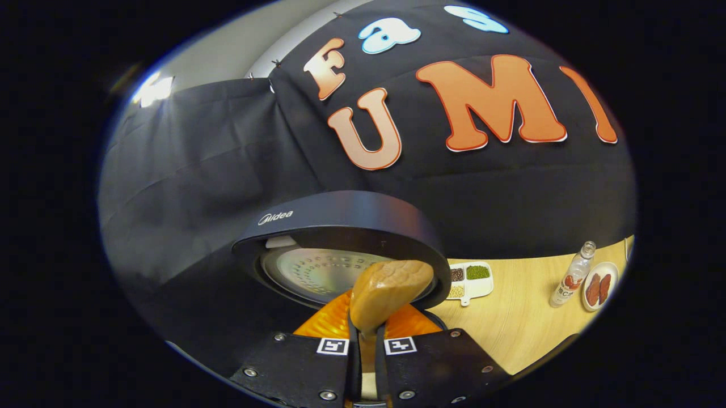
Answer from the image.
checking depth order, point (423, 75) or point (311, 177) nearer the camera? point (423, 75)
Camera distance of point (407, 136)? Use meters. 0.508 metres
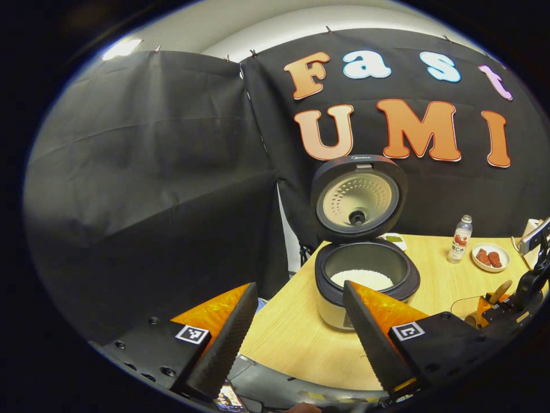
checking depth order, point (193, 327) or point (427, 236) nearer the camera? point (193, 327)
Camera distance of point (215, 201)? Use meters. 0.777 metres
